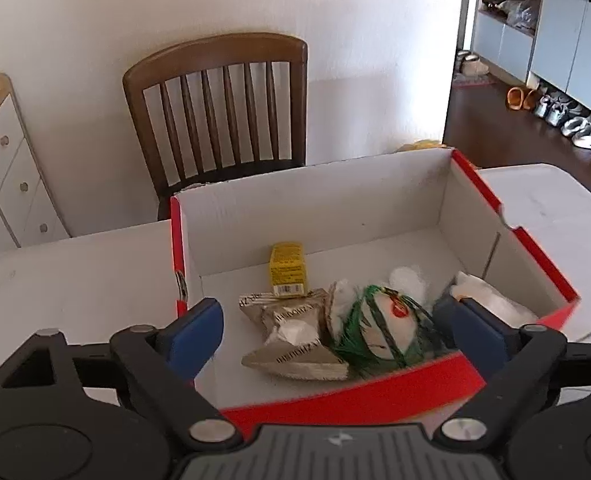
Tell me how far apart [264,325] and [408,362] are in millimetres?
129

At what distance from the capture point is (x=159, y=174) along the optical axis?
42.31 inches

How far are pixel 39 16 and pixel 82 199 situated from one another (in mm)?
553

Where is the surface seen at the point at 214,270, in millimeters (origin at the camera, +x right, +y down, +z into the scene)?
(-85, 32, 448)

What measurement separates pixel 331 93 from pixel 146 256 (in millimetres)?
884

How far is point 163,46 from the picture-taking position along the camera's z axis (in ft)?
3.15

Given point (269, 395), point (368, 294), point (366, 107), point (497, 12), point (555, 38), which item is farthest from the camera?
point (497, 12)

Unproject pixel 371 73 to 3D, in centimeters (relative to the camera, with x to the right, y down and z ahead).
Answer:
(21.6, -48.7, 117.3)

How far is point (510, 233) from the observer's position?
33.7 centimetres

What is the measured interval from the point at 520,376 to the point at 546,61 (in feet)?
8.94

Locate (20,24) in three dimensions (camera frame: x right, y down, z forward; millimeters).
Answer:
(-692, -499, 792)

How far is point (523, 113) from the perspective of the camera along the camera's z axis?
7.398 ft

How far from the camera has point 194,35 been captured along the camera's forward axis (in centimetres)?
96.5

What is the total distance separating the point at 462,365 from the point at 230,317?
230mm

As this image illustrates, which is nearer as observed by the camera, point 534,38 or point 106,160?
point 106,160

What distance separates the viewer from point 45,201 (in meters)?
1.06

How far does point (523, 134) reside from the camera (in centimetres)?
210.0

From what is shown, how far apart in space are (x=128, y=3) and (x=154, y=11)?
7.0 centimetres

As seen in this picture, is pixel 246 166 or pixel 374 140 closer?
pixel 246 166

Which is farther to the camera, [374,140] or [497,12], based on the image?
[497,12]

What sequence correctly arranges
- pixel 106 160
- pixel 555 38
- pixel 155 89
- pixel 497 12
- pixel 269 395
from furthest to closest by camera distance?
pixel 497 12
pixel 555 38
pixel 106 160
pixel 155 89
pixel 269 395

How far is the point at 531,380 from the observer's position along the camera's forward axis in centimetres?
6.8

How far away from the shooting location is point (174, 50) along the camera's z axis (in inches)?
35.64
